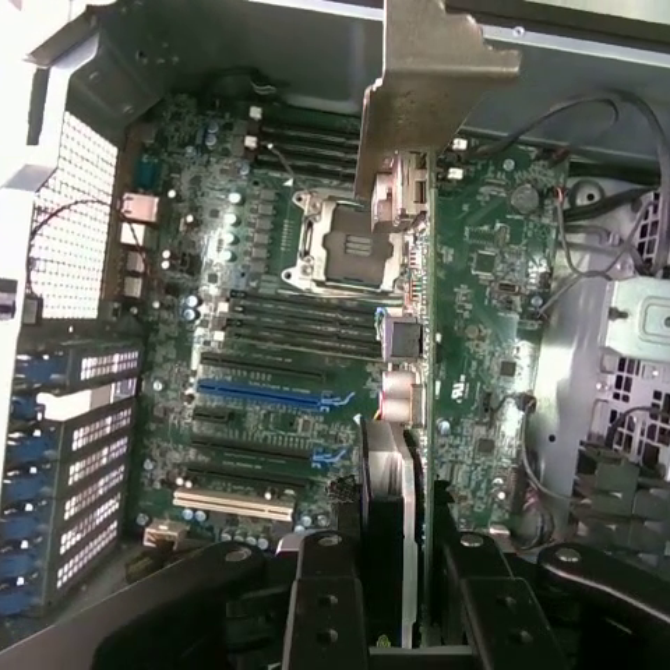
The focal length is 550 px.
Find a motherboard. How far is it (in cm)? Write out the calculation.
Location: (299, 321)
Opposite edges: (135, 313), (534, 361)
Apparent size = sqrt((534 - 135)^2 + (361 - 313)^2) = 402 px
Physical size ≈ 29.3 cm
Distance from the camera = focal length * physical size / apparent size = 550 * 29.3 / 402 = 40.1 cm
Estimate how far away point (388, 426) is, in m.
0.146
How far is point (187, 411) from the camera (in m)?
0.402
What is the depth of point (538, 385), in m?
0.418
